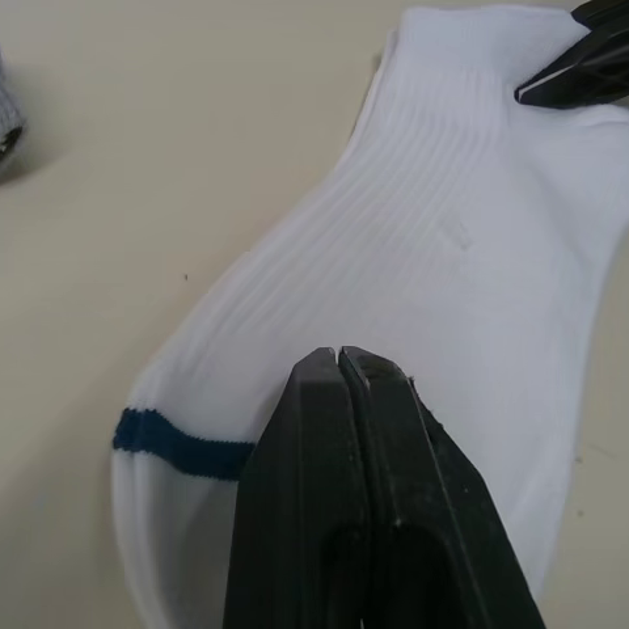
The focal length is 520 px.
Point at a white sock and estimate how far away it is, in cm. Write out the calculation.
Pixel: (451, 252)
Endpoints: (221, 278), (581, 387)
Size in the image = √((581 - 221)² + (387 - 278)²) = 376 px
True size ≈ 8.7 cm
Depth = focal length × true size / size in the image = 520 × 8.7 / 376 = 12.0 cm
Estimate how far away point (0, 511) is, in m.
0.092
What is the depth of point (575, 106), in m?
0.170
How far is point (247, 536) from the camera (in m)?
0.061
